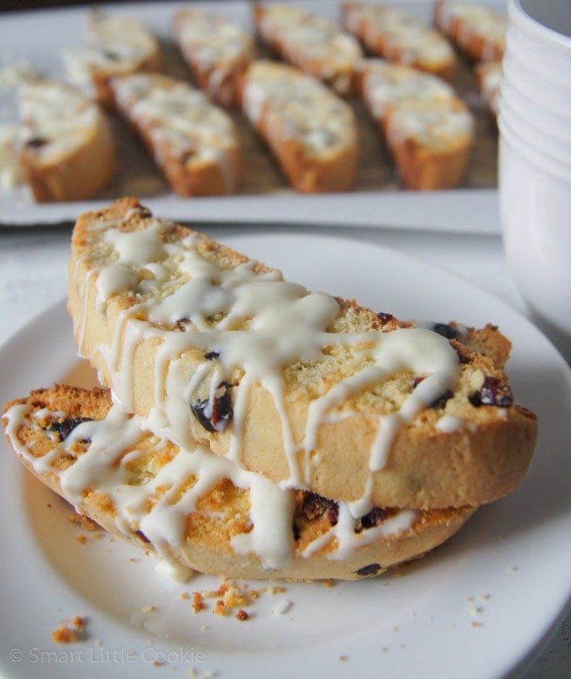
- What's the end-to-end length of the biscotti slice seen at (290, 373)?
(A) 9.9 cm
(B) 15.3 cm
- A
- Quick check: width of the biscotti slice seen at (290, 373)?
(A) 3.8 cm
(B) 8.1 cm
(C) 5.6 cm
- A
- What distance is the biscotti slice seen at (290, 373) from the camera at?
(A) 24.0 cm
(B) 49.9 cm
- A
